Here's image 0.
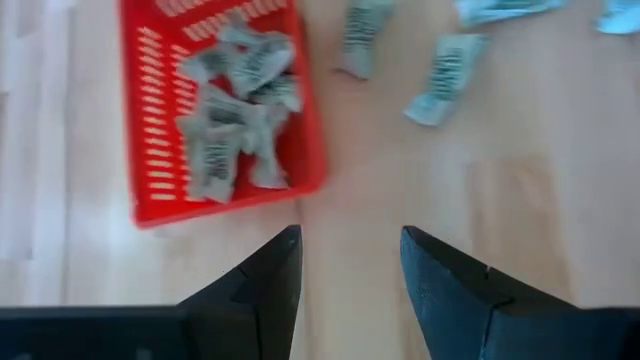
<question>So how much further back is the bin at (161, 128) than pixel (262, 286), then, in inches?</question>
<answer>Just about 5.5 in.</answer>
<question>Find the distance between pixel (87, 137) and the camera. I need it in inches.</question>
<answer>Around 10.6 in.</answer>
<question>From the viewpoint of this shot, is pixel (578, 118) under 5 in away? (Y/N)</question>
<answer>N</answer>
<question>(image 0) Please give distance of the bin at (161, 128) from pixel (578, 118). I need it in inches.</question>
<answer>Close to 9.5 in.</answer>
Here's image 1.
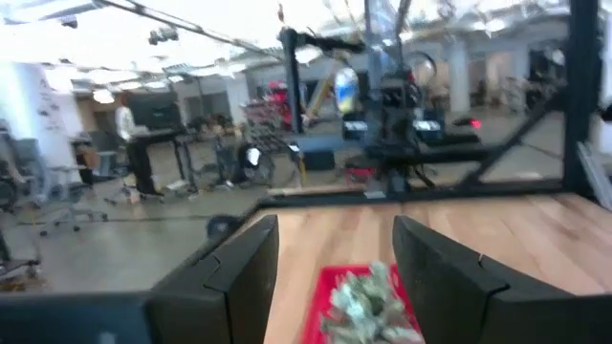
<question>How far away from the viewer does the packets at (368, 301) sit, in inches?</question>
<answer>12.0 in from the camera.</answer>
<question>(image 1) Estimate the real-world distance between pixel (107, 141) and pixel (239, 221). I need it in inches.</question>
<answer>approx 178.1 in</answer>
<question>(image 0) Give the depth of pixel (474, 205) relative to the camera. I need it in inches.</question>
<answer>Roughly 7.2 in.</answer>
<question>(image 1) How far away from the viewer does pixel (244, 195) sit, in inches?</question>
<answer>Maybe 151.0 in.</answer>
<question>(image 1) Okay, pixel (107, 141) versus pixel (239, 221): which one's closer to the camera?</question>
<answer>Pixel (239, 221) is closer to the camera.</answer>
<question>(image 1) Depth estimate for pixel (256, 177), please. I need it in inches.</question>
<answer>I'd estimate 162.1 in.</answer>
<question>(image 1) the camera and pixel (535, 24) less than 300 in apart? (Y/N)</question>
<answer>Y</answer>
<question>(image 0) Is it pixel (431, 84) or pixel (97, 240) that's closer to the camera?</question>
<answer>Pixel (431, 84).</answer>
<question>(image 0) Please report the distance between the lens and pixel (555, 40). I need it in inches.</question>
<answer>It's roughly 7.1 in from the lens.</answer>
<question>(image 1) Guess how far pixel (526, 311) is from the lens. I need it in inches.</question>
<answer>The depth is 2.0 in.</answer>
